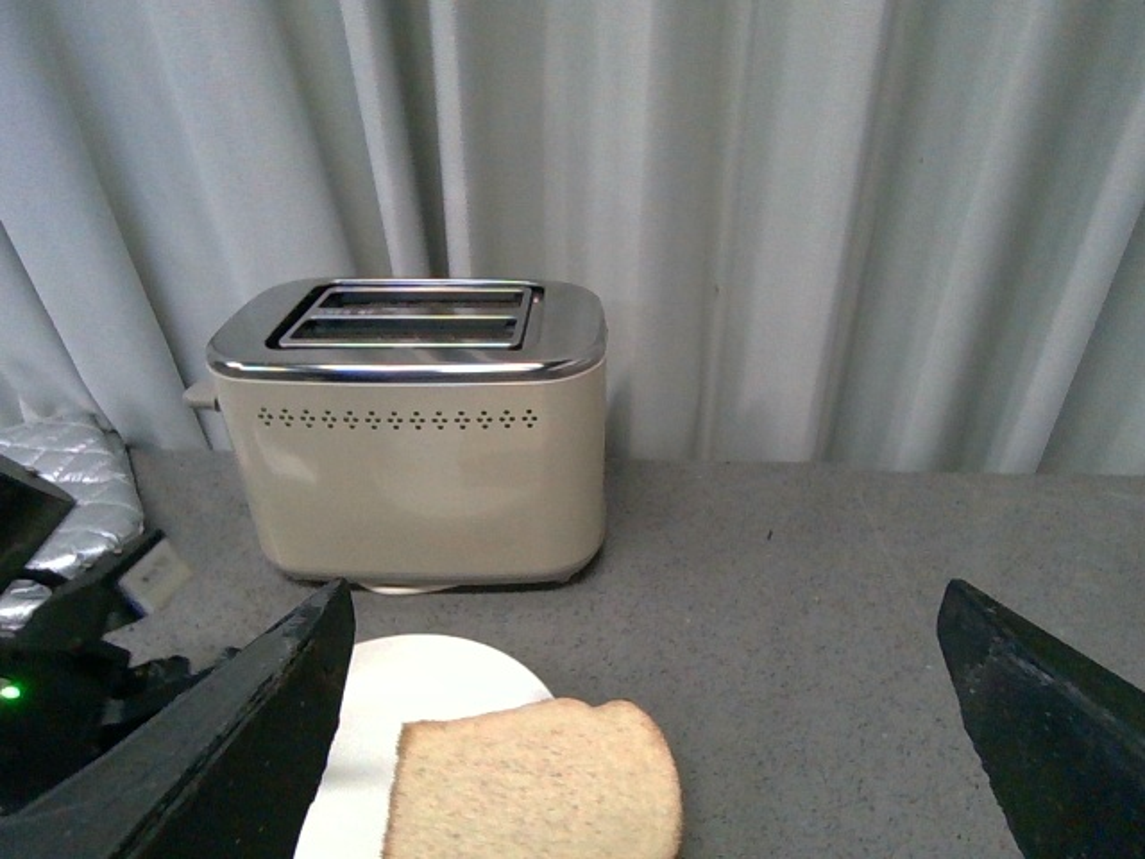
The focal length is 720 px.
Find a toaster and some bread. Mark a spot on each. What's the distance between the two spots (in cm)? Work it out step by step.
Toaster: pixel (421, 439), depth: about 43.8 cm
Bread: pixel (537, 779), depth: about 35.7 cm
Offset in the image plane: about 18.7 cm
Depth offset = 43.8 - 35.7 = 8.1 cm
Total distance = sqrt(offset in the image plane^2 + depth offset^2) = sqrt(18.7^2 + 8.1^2) = 20.4 cm
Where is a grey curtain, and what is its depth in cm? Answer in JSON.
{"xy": [805, 215], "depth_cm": 55.5}
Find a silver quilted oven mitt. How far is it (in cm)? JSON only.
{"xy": [104, 501], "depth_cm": 53.9}
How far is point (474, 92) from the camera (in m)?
0.54
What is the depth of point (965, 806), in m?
0.37
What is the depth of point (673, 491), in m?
0.62
